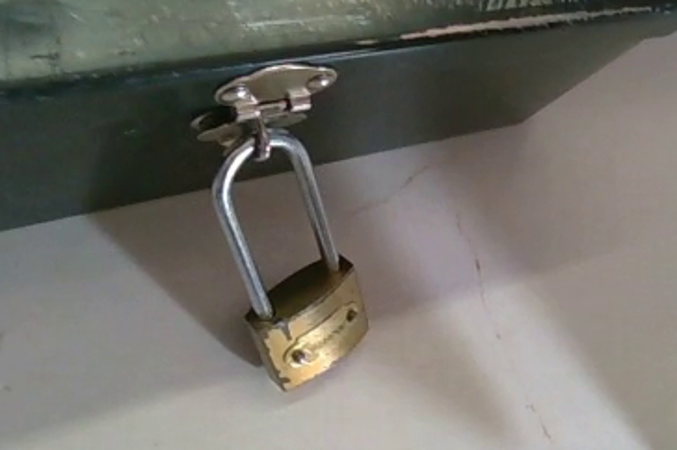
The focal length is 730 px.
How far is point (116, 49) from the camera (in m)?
0.113
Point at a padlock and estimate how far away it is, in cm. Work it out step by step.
Location: (307, 322)
Opposite edges: (243, 274), (331, 239)
Size in the image = √((331 - 243)² + (274 - 239)²) = 95 px
Real size ≈ 2.4 cm
Depth = focal length × real size / size in the image = 730 × 2.4 / 95 = 18.4 cm
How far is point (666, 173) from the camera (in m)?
0.280
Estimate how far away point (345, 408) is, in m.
0.206
